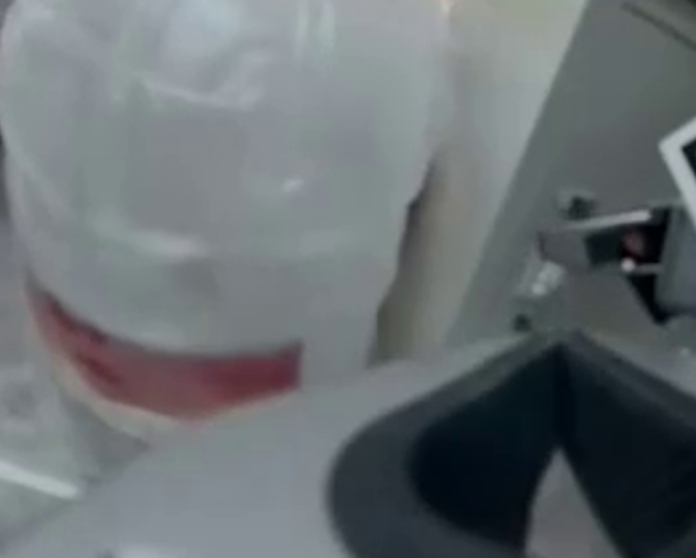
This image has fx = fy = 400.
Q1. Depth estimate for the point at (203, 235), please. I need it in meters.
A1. Approximately 0.183 m.

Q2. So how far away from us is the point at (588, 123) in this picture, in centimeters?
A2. Depth: 22.6 cm.

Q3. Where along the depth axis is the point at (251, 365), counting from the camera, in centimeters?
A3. About 23.4 cm.

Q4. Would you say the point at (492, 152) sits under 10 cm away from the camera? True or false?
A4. False

